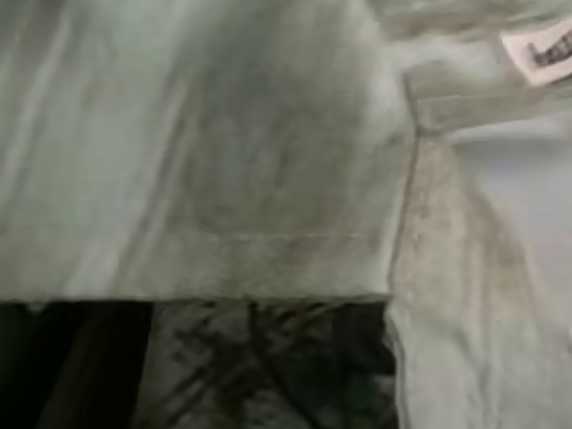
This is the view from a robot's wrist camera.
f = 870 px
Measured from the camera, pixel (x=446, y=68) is 0.18 m away.
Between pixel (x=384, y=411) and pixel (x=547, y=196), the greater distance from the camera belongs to pixel (x=547, y=196).
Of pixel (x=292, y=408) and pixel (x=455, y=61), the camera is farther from pixel (x=455, y=61).
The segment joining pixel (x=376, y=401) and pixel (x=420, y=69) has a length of 0.07 m.
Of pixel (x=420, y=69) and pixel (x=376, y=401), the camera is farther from pixel (x=420, y=69).
